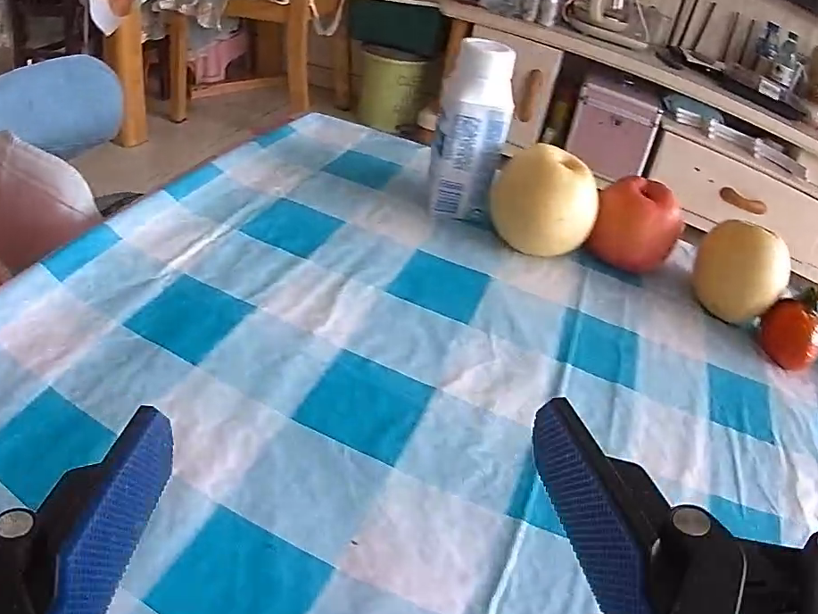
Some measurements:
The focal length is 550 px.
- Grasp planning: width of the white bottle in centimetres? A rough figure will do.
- 5 cm
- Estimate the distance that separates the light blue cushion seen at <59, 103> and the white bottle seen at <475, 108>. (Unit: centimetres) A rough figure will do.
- 54 cm
